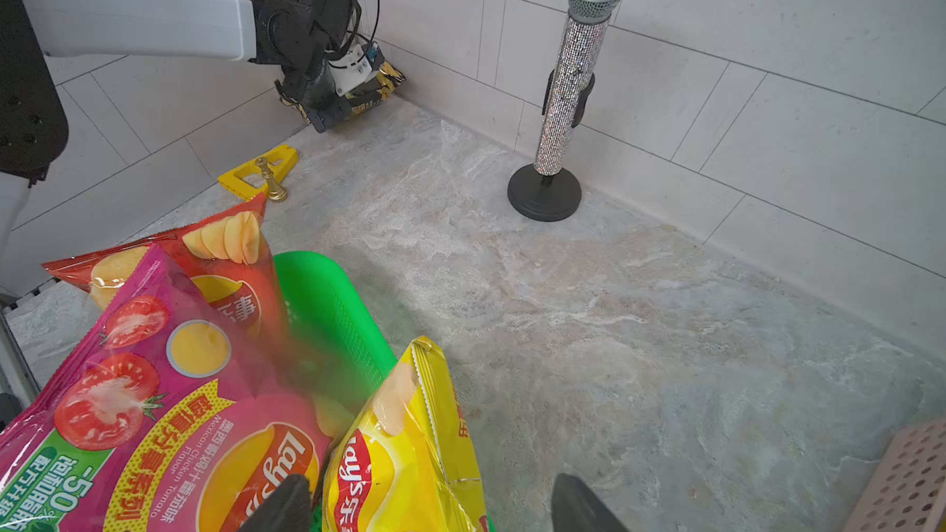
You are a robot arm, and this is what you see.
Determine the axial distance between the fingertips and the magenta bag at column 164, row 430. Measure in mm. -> 106
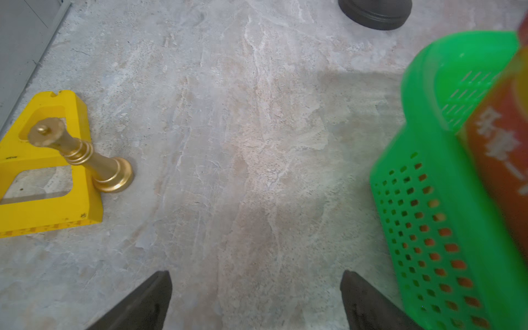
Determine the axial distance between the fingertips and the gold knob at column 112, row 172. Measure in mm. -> 70
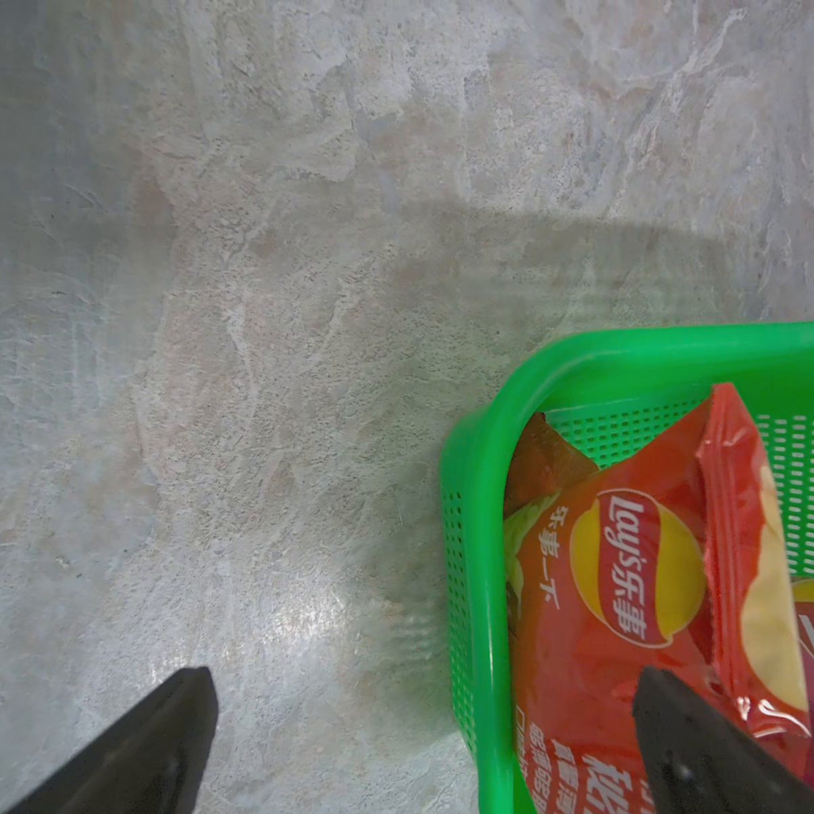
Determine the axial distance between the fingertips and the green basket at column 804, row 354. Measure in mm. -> 188
